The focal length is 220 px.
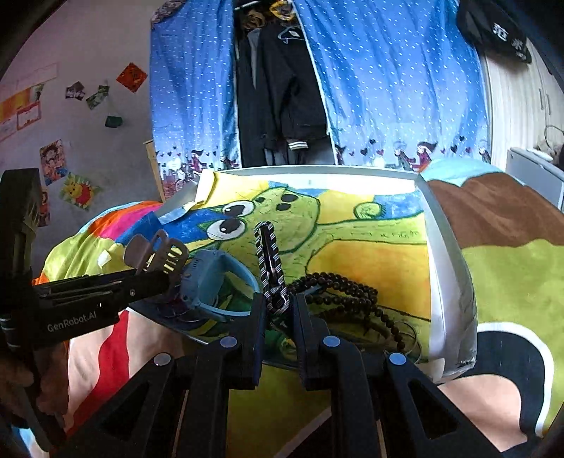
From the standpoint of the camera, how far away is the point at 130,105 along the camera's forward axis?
1.552 m

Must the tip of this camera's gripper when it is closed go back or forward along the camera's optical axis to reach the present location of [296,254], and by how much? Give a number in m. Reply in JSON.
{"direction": "forward", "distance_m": 0.079}

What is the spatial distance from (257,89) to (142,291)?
90.1 centimetres

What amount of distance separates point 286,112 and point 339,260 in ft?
2.677

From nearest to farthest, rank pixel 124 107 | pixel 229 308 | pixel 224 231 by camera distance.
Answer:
1. pixel 229 308
2. pixel 224 231
3. pixel 124 107

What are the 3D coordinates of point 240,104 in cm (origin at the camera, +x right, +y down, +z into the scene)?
(-16.3, -60.8, 78.2)

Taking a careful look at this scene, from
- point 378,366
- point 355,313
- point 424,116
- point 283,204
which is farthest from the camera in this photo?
point 424,116

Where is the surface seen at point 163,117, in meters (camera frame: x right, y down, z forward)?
(-0.658, -0.732, 0.952)

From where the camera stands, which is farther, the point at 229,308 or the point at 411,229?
the point at 411,229

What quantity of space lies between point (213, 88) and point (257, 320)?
1.024 metres

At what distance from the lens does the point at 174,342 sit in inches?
6.58

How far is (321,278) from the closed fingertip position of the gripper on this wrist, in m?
0.042

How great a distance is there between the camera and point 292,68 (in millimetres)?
655

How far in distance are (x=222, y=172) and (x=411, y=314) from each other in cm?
32.8

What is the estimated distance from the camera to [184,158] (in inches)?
41.71

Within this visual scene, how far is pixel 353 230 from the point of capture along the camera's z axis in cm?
22.0

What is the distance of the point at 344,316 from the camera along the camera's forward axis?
14.2 centimetres

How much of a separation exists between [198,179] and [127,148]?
2.184m

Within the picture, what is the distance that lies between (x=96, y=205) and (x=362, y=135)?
2255 mm

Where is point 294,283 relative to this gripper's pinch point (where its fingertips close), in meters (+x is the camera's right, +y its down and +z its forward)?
(0.011, -0.009, 0.023)

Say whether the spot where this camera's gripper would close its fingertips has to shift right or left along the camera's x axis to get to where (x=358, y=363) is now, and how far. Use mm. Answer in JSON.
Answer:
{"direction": "right", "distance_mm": 26}

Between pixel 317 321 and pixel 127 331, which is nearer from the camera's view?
pixel 317 321

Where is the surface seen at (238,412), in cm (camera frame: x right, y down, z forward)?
(-2.9, 11.8, 11.8)

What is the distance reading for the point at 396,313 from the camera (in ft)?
0.459

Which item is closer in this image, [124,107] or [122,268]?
[122,268]

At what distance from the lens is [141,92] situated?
5.265 ft

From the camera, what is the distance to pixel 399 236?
0.658ft
